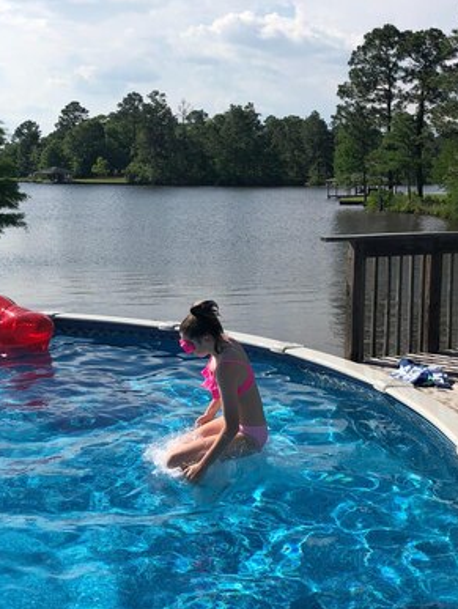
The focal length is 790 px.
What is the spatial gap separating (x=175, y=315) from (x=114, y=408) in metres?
9.73

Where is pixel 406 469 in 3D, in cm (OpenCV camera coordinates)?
(127, 118, 568)

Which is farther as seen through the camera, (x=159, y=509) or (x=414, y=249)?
(x=414, y=249)

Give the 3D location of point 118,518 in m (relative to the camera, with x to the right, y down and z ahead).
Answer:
(-0.71, 1.38, 5.12)

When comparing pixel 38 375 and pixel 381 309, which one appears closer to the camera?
pixel 38 375

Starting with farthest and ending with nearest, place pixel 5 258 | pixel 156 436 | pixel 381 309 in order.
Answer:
pixel 5 258 → pixel 381 309 → pixel 156 436

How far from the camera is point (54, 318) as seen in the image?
10.0 meters

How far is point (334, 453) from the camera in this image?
608 cm

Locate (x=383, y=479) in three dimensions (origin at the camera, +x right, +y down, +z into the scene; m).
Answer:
(1.09, 1.23, 5.59)

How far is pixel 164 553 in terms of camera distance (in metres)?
4.65

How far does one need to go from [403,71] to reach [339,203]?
12.2 meters

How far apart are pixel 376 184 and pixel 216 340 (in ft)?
204

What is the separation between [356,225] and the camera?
45522 millimetres

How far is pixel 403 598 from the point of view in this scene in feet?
13.3

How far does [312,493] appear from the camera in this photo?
5420 millimetres

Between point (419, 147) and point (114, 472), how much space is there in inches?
2314

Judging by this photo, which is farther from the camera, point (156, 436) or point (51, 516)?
point (156, 436)

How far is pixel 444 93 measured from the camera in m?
54.5

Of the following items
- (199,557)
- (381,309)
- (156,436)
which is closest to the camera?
(199,557)

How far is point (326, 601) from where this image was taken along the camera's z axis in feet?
13.3

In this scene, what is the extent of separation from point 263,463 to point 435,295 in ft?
9.41

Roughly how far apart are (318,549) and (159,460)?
5.04 ft

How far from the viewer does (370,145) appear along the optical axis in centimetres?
6931
